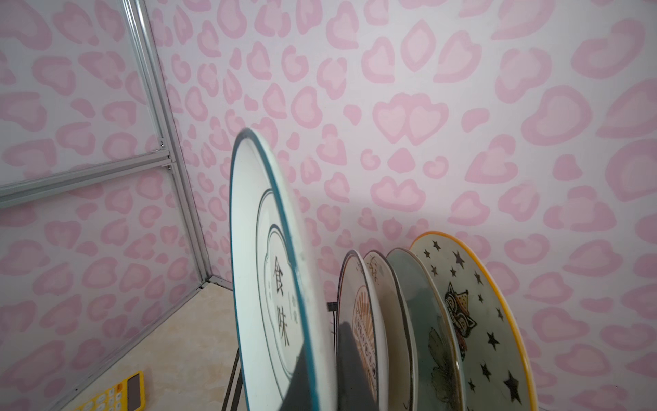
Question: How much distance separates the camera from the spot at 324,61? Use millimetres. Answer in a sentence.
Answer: In this image, the depth of the spot at 324,61 is roughly 414 mm.

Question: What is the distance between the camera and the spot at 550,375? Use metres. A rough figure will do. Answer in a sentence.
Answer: The distance from the camera to the spot at 550,375 is 0.44 m.

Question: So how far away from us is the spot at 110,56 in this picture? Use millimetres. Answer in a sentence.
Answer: The estimated depth of the spot at 110,56 from the camera is 499 mm.

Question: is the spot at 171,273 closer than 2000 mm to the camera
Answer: yes

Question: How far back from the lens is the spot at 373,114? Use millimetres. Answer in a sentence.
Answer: The range from the camera to the spot at 373,114 is 412 mm.

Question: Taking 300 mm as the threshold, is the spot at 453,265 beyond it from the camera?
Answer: no

